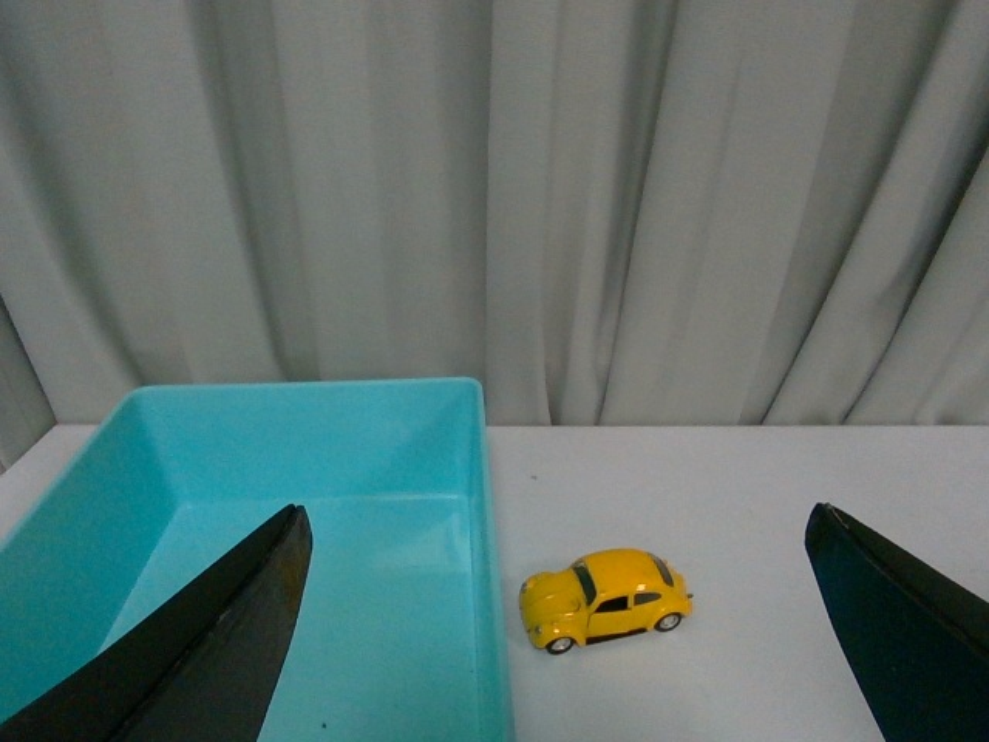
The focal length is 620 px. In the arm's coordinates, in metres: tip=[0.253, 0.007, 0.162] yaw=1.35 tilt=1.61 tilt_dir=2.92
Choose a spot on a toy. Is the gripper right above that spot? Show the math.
Toy: pixel (604, 599)
Where the gripper would land: below the picture
Error right in the picture ≈ 0.063 m
Error up in the picture ≈ 0.178 m
Picture right, in the arm's axes = (cos(yaw), sin(yaw)) = (cos(1.35), sin(1.35)) = (0.219, 0.976)
Picture up, in the arm's axes = (-sin(yaw), cos(yaw)) = (-0.976, 0.219)
Move = error right · picture right + error up · picture up = 0.063 · (0.219, 0.976) + 0.178 · (-0.976, 0.219) = (-0.160, 0.100) m
Goal = tip + move = (0.253, 0.007) + (-0.160, 0.100) = (0.093, 0.107) m
Distance to move = √((-0.160)² + 0.100²) = 0.189 m
Lined up (within 0.02 m)? 0.189 ≥ 0.02, so no
